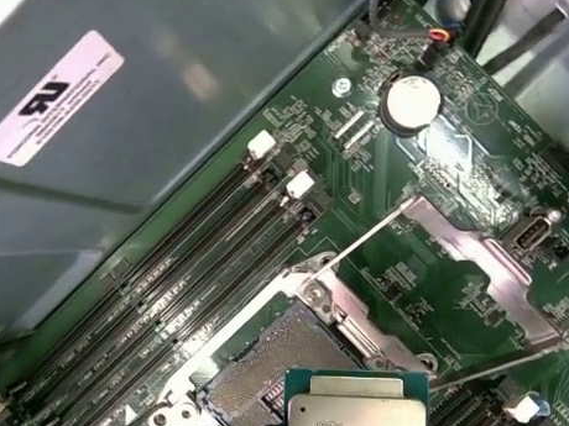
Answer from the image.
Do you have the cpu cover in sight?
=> yes
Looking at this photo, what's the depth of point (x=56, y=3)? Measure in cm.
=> 7.0 centimetres
